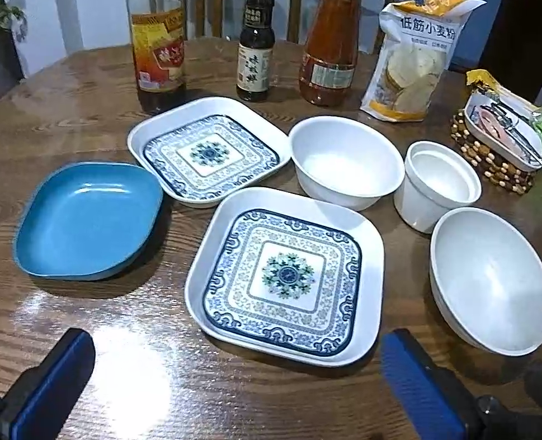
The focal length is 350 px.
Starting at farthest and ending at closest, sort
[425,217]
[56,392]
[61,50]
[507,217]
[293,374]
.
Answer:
1. [61,50]
2. [507,217]
3. [425,217]
4. [293,374]
5. [56,392]

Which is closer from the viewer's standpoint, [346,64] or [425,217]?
[425,217]

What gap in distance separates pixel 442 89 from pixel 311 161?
41.3 centimetres

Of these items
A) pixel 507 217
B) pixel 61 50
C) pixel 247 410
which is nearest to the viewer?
pixel 247 410

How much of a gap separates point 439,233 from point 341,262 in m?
0.09

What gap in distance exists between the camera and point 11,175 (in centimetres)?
31.2

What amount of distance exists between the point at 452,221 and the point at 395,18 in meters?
0.27

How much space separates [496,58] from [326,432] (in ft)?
12.28

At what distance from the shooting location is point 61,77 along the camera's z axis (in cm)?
45.9

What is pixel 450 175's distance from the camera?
0.33 m

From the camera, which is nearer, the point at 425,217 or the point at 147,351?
the point at 147,351

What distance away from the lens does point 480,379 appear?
234 millimetres

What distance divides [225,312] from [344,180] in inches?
7.48

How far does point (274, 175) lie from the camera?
353 millimetres

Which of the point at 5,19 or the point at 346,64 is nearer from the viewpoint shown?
the point at 346,64

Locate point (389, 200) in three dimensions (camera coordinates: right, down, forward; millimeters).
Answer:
(127, -21, 351)

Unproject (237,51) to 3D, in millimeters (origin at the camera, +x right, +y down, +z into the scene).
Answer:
(-54, -296, 548)

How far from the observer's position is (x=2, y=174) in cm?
31.2

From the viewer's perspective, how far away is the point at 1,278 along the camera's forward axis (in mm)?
235

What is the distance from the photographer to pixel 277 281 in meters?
0.27

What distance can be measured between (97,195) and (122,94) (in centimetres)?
20.7

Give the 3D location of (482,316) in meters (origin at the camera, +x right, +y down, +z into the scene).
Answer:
(0.201, 0.088, 0.269)

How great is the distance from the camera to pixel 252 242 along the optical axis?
29.2cm
